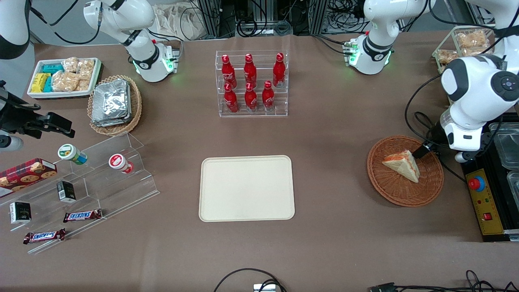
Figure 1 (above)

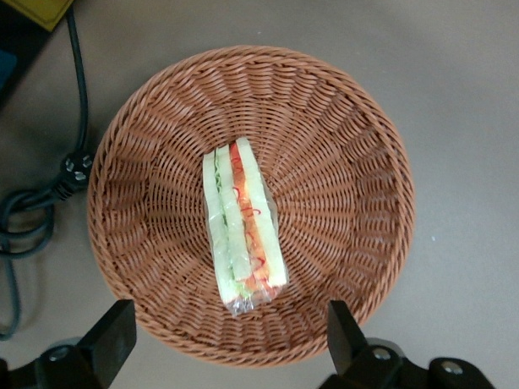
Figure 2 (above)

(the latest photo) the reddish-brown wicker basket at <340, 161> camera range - 33.1 cm
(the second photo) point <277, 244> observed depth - 23.8 cm
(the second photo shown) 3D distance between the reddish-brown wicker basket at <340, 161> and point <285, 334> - 18.0 cm
